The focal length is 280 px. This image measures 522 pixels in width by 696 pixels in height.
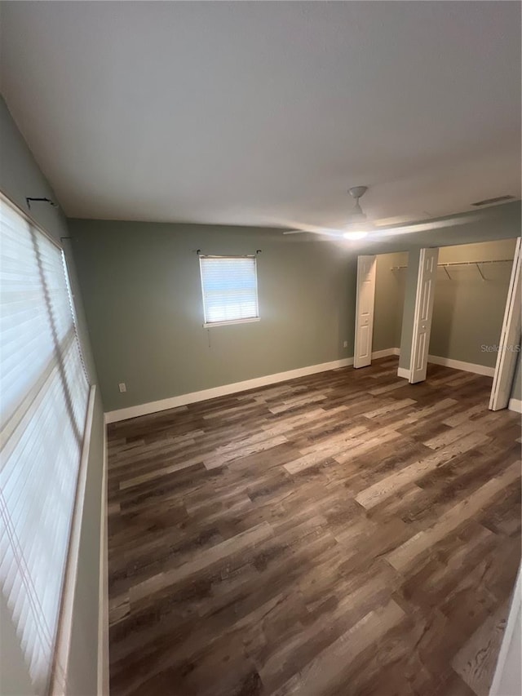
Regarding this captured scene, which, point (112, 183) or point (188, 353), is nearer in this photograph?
point (112, 183)

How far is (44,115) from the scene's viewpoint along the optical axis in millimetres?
1199

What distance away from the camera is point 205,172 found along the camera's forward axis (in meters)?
1.86

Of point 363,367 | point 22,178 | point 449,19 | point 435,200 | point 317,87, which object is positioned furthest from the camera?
point 363,367

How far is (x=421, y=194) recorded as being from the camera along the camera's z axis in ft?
8.20

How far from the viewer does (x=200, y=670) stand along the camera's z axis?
1.25 m

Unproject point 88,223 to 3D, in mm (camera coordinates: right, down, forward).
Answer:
(-1920, -1389, 3076)

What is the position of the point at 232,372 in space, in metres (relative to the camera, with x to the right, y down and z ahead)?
(-0.44, 0.37, 4.19)

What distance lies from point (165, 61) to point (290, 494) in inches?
100

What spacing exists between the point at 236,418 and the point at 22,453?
271cm

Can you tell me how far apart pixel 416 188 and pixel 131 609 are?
11.4 feet

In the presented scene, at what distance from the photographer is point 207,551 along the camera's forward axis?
179 cm

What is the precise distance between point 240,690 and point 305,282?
4235mm

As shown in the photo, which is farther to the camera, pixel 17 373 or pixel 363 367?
pixel 363 367

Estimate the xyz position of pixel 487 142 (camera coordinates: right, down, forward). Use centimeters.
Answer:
(127, -116, 156)

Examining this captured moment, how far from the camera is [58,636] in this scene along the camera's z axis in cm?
82

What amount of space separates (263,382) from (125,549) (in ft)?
9.49

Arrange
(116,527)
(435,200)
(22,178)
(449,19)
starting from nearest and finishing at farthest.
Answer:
(449,19) → (22,178) → (116,527) → (435,200)

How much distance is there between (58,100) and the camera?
1.11 meters

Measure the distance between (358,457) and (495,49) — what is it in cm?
264

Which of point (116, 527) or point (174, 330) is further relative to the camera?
point (174, 330)

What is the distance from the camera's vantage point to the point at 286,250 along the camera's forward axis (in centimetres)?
423

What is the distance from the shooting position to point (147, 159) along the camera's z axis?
164cm
